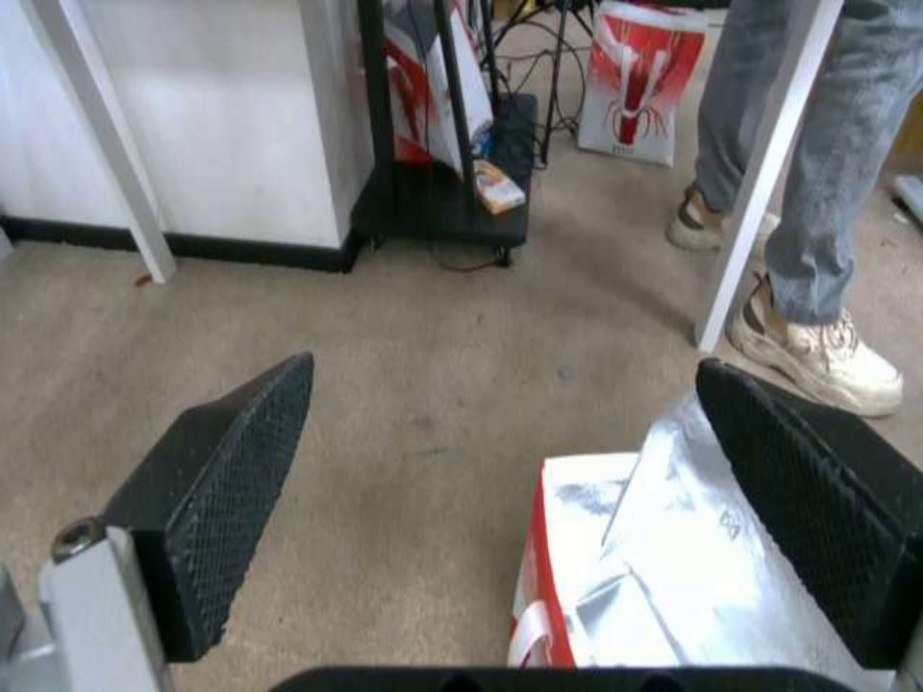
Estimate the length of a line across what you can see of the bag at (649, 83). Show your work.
Actual size ≈ 26.9 cm
Edge pixels: (588, 73), (683, 89)
Apparent size = √((683 − 588)² + (89 − 73)²) = 96 px
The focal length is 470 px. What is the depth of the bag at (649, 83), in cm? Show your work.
Depth = focal length × actual size / apparent size = 470 × 26.9 / 96 = 131.7 cm
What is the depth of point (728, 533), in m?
0.476
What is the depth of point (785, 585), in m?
0.423
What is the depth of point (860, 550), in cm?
7.3
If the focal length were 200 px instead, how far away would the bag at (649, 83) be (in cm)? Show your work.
Depth = focal length × actual size / apparent size = 200 × 26.9 / 96 = 56.0 cm
